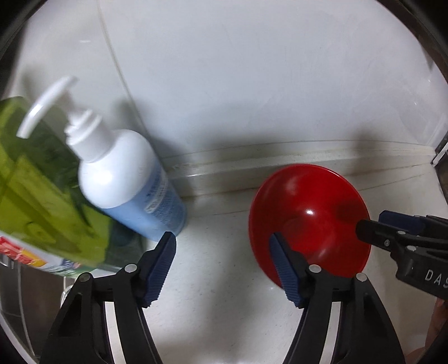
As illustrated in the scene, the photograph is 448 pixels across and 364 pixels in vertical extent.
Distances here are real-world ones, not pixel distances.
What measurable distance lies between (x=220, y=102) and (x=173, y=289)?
174 mm

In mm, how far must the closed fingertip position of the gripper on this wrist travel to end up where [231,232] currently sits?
44

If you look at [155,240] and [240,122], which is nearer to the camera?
[240,122]

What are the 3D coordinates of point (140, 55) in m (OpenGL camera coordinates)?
(-0.053, 0.087, -0.075)

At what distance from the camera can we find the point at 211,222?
0.180 m

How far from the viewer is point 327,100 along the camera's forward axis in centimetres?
11.7

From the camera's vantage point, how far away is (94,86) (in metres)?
0.082

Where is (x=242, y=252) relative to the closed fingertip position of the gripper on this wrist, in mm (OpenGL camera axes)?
(20, -27, -31)

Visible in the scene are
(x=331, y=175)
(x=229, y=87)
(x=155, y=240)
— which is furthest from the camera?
(x=155, y=240)

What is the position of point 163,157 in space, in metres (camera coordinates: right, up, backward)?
(-0.058, 0.032, -0.161)

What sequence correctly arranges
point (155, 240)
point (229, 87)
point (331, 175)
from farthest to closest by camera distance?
point (155, 240) → point (331, 175) → point (229, 87)

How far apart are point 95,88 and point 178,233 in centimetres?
15.7

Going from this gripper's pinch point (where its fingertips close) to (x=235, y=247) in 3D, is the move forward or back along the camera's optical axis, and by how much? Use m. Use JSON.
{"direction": "forward", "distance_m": 0.034}

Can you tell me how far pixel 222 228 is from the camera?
17.5cm

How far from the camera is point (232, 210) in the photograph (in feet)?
0.607

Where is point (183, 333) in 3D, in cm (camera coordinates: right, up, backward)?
(-3.7, -13.8, -11.8)

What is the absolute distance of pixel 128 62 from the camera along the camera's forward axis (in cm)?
7.7

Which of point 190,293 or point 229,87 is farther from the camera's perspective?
point 190,293

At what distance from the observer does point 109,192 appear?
82 millimetres

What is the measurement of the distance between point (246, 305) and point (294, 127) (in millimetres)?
174

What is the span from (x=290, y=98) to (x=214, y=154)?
8.9 centimetres

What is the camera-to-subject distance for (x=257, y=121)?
0.138m

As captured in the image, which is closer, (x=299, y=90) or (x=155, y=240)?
(x=299, y=90)

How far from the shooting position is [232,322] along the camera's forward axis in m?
0.125

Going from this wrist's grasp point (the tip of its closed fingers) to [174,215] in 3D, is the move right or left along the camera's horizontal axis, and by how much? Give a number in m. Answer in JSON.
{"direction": "left", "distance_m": 0.044}

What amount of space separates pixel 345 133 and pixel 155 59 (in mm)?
197

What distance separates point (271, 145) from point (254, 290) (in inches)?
5.58
